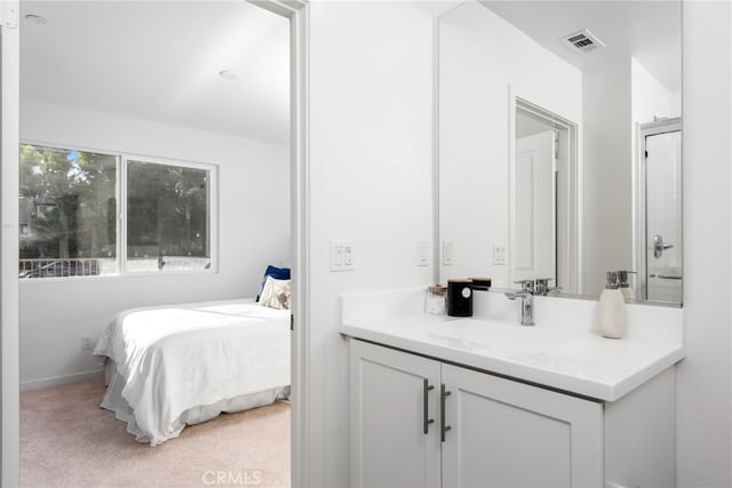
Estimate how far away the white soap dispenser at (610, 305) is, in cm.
130.2
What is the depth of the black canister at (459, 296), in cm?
170.1
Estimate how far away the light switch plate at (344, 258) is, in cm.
155.7
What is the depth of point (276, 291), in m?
3.834
